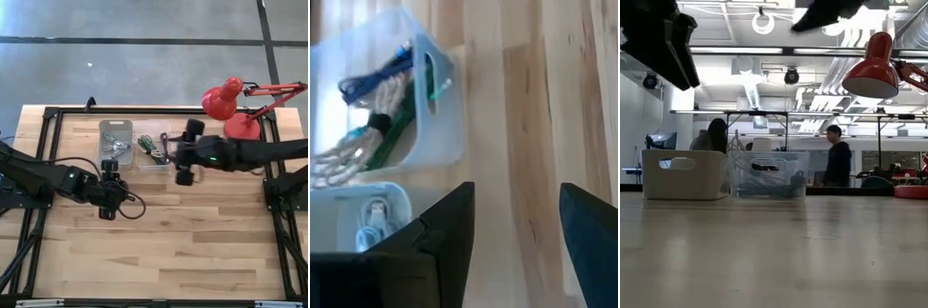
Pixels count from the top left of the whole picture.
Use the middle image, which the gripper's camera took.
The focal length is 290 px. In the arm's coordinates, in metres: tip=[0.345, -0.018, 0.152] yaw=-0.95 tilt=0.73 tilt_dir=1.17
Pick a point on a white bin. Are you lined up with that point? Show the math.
White bin: at (339, 221)
Spot straight below the gripper: (579, 214)
Offset right in the image ≈ -0.288 m
Offset up in the image ≈ -0.004 m
Image right, in the arm's axes = (cos(yaw), sin(yaw)) = (cos(-0.95), sin(-0.95)) = (0.582, -0.813)
Image up, in the arm's axes = (-sin(yaw), cos(yaw)) = (0.813, 0.582)
Move = offset right × image right + offset up × image up = -0.288 × (0.582, -0.813) + (-0.004) × (0.813, 0.582) = (-0.171, 0.232) m
Target = tip + move = (0.345, -0.018) + (-0.171, 0.232) = (0.174, 0.214) m
Length of the move = √((-0.171)² + 0.232²) = 0.288 m
Lined up (within 0.02 m)? 0.288 ≥ 0.02, so no
